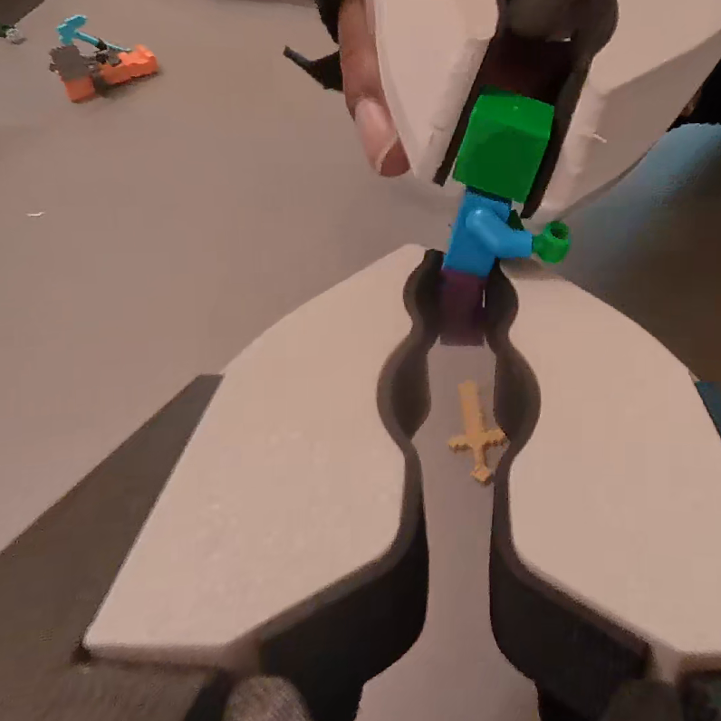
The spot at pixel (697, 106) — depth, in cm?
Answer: It's roughly 15.3cm from the lens.
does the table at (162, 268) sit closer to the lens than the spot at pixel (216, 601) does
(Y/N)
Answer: N.
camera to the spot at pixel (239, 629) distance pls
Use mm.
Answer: About 68mm from the camera.
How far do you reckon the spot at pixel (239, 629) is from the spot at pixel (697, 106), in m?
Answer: Roughly 0.147m.
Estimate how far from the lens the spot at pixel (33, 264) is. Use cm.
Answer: The camera is 29.6cm from the spot at pixel (33, 264).
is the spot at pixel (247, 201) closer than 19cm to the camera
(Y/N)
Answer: N.
